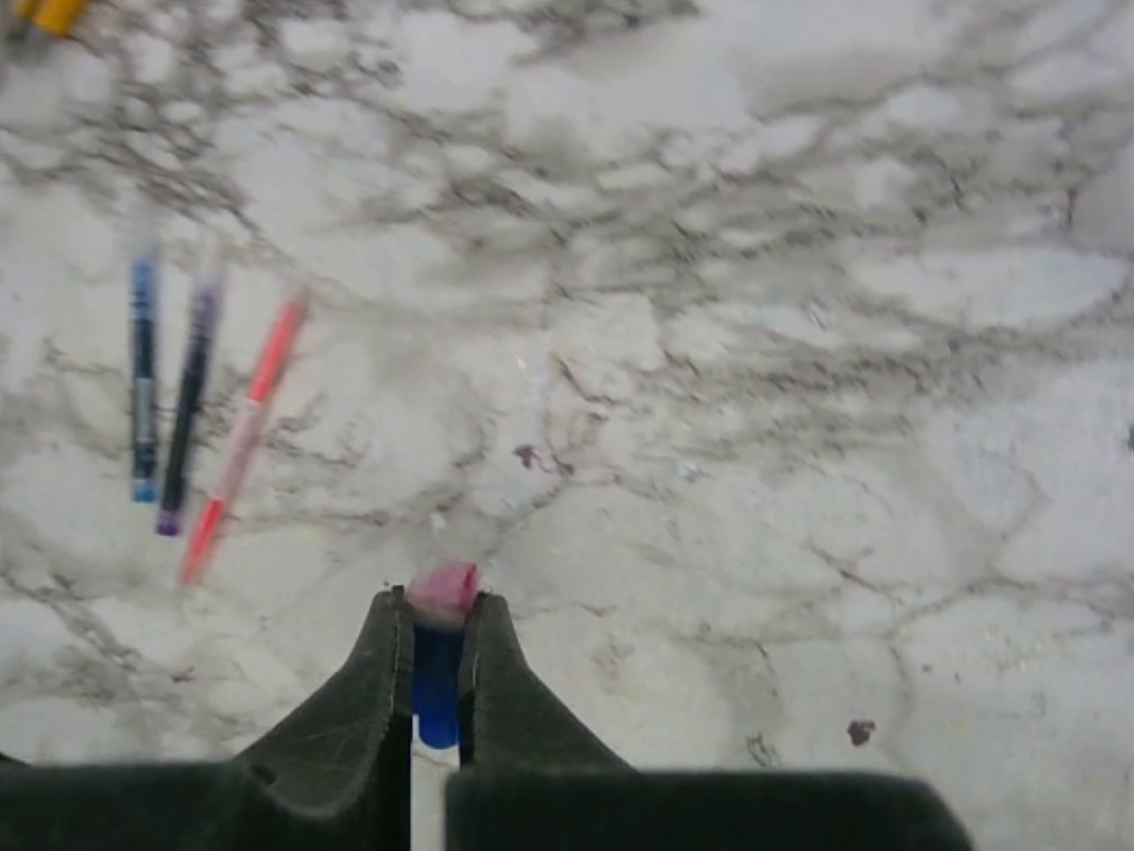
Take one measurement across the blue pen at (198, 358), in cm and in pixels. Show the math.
Actual size ≈ 13.6 cm
Edges: (170, 533), (217, 241)
Size in pixels = √((217 − 170)² + (533 − 241)²) = 296 px
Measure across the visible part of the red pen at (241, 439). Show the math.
Actual size ≈ 14.2 cm
Edges: (187, 584), (296, 295)
Size in pixels = √((296 − 187)² + (584 − 295)²) = 309 px
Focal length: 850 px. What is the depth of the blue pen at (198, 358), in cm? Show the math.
Distance from the camera = focal length × actual size ÷ size in pixels = 850 × 13.6 ÷ 296 = 39.1 cm
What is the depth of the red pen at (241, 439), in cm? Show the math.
Distance from the camera = focal length × actual size ÷ size in pixels = 850 × 14.2 ÷ 309 = 39.1 cm
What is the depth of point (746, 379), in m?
0.295
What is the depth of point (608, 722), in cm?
31.6
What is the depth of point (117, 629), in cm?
41.2
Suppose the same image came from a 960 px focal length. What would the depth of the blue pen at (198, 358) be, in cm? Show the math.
Distance from the camera = focal length × actual size ÷ size in pixels = 960 × 13.6 ÷ 296 = 44.1 cm
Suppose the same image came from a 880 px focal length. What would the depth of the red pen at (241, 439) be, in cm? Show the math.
Distance from the camera = focal length × actual size ÷ size in pixels = 880 × 14.2 ÷ 309 = 40.4 cm
